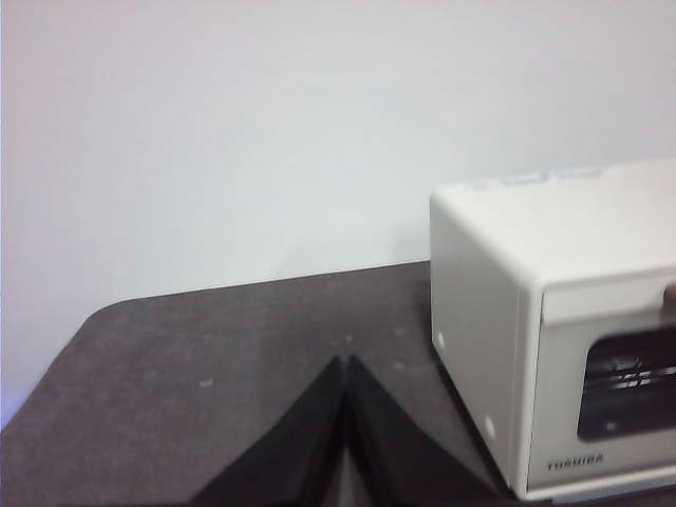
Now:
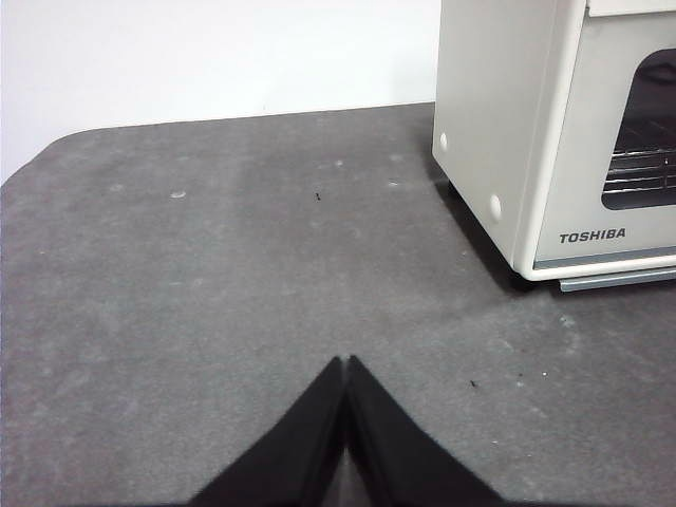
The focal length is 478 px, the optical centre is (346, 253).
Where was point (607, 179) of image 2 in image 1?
[580, 421]
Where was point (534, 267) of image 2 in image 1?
[528, 489]
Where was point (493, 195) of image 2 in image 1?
[488, 417]
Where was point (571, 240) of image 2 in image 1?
[557, 468]
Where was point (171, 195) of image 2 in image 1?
[200, 384]
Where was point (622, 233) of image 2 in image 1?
[600, 459]
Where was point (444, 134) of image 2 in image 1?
[441, 334]
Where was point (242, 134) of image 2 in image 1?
[260, 304]
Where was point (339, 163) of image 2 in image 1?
[349, 338]
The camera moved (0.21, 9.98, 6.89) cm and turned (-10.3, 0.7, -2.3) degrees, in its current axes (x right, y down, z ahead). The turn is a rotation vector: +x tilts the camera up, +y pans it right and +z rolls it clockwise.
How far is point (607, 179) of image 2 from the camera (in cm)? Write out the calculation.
Match in image 1: (580, 421)
Lens distortion: small
Without the rotation = (580, 421) rotated by (10.3, -0.7, 2.3) degrees = (557, 337)
Parallax in y = 337 − 179 = 158 px
Pixels from centre = 337 − 253 = 84 px
Depth = (focal length × move down − pixels from centre × move ahead) / parallax = (478 × 9.98 − 84 × 6.89) / 158 = (4770.44 − 578.76) / 158 = 4191.68 / 158 = 26.5 cm
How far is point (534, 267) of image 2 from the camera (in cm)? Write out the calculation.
Match in image 1: (528, 489)
Lens distortion: small
Without the rotation = (528, 489) rotated by (10.3, -0.7, 2.3) degrees = (502, 395)
Parallax in y = 395 − 267 = 128 px
Pixels from centre = 395 − 253 = 142 px
Depth = (focal length × move down − pixels from centre × move ahead) / parallax = (478 × 9.98 − 142 × 6.89) / 128 = (4770.44 − 978.38) / 128 = 3792.06 / 128 = 29.6 cm
